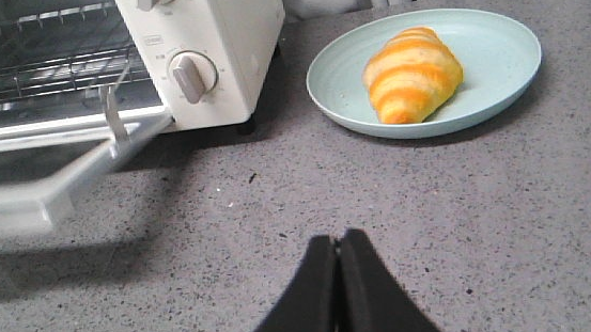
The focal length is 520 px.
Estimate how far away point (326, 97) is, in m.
0.47
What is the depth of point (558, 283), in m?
0.28
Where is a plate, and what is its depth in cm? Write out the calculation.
Location: (498, 50)
Opposite edges: (309, 93), (541, 54)
Size in pixels = sqrt((541 - 309)^2 + (93 - 54)^2) = 235 px
Real size: about 19.4 cm
Distance = focal length * real size / size in pixels = 520 * 19.4 / 235 = 42.9 cm
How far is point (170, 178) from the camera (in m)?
0.43
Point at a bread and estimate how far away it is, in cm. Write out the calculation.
Location: (410, 77)
Opposite edges: (374, 107), (446, 46)
Size in pixels = sqrt((446 - 374)^2 + (107 - 46)^2) = 94 px
Real size: about 8.0 cm
Distance = focal length * real size / size in pixels = 520 * 8.0 / 94 = 44.3 cm
